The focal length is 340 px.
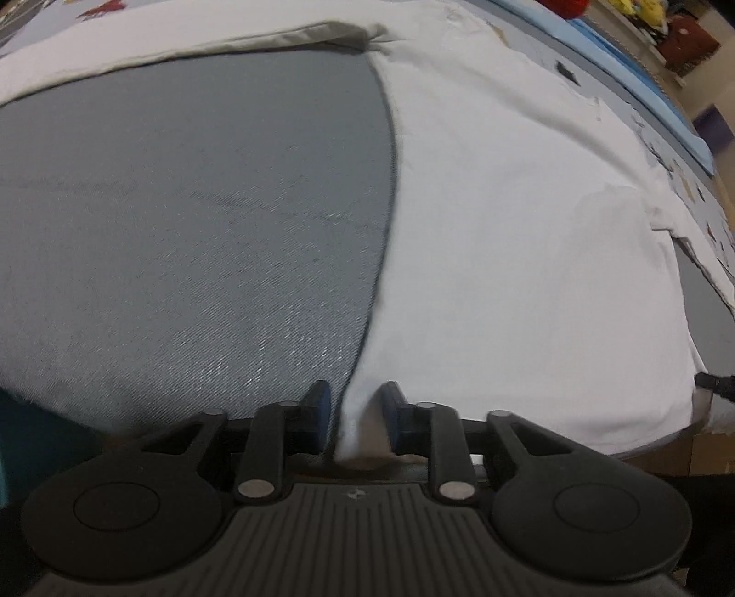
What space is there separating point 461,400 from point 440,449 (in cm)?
11.7

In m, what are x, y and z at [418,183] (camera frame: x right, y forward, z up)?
(0.042, 0.232, 0.088)

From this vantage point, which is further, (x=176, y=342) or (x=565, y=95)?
(x=565, y=95)

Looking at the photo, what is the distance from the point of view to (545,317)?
0.228 m

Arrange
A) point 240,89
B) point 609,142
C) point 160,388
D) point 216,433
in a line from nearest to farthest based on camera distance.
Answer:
point 216,433 → point 160,388 → point 240,89 → point 609,142

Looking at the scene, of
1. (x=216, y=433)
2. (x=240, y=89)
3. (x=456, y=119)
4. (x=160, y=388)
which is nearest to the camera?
(x=216, y=433)

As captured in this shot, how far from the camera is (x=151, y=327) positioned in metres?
0.160

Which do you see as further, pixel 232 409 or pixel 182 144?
pixel 182 144

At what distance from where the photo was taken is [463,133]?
264 mm

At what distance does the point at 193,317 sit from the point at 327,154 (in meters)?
0.138

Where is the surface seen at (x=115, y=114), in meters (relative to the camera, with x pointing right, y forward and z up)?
(-0.188, 0.183, 0.148)

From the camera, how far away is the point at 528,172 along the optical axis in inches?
10.79

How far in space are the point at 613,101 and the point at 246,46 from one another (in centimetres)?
69.5

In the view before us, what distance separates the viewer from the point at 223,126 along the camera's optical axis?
204mm

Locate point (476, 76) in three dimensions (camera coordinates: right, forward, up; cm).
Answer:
(13.1, 30.4, 25.8)

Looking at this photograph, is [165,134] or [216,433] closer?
[216,433]

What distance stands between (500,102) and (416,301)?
26.5 cm

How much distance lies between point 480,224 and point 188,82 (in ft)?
0.844

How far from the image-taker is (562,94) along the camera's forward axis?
1.175ft

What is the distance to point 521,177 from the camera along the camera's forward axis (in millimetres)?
268

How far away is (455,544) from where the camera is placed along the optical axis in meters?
0.046

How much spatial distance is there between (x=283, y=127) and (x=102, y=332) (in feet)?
0.588

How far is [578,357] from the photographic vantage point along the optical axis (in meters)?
0.223
